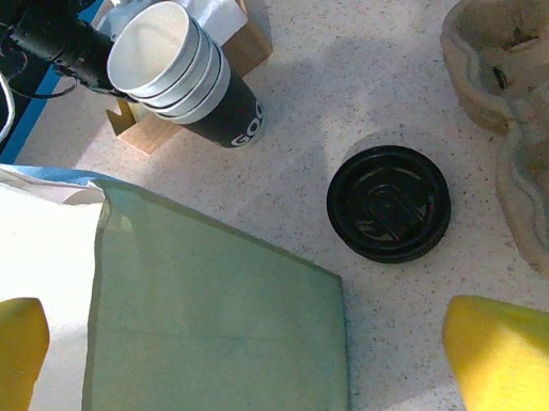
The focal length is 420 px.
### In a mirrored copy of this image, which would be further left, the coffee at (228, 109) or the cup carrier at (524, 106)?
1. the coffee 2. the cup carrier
2. the cup carrier

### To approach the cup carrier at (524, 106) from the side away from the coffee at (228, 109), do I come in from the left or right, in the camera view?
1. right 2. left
1. right

